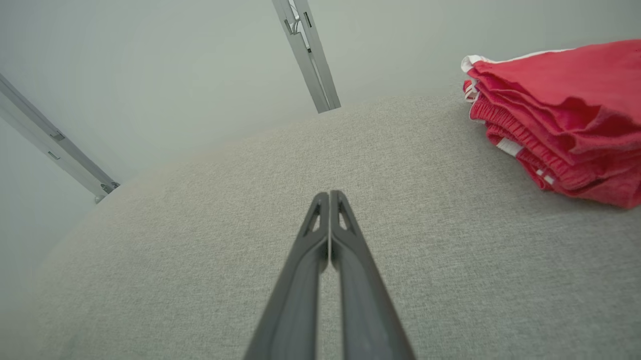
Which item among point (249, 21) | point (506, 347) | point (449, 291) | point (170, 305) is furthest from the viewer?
point (249, 21)

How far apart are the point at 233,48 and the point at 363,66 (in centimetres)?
36.0

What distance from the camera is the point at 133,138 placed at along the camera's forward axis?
35.47 inches

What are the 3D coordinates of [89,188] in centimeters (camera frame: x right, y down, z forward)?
(-90.0, 3.8, 93.9)

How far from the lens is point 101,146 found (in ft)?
3.084

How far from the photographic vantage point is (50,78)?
76.2cm

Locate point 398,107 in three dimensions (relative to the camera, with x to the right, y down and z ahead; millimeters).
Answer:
(115, -104, 357)

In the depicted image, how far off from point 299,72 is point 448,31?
15.45 inches

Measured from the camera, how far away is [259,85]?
73.2 centimetres

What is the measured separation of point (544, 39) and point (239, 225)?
0.822 metres

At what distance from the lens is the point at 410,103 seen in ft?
1.158

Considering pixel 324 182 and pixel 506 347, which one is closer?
pixel 506 347

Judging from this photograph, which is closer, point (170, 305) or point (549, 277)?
point (549, 277)

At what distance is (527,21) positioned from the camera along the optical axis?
56.5cm

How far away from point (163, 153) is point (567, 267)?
1.100 metres

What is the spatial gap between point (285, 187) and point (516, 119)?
0.228m

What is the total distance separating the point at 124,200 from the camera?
18.56 inches

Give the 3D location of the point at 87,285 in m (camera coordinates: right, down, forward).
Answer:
(-0.299, 0.139, 0.306)

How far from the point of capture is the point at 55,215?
80.6cm

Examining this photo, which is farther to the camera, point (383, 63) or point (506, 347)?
point (383, 63)

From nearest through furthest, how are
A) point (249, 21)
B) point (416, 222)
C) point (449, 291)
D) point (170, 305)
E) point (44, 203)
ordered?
point (449, 291), point (416, 222), point (170, 305), point (249, 21), point (44, 203)

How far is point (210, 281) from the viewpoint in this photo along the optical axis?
23.6cm

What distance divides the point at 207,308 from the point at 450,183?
243 millimetres
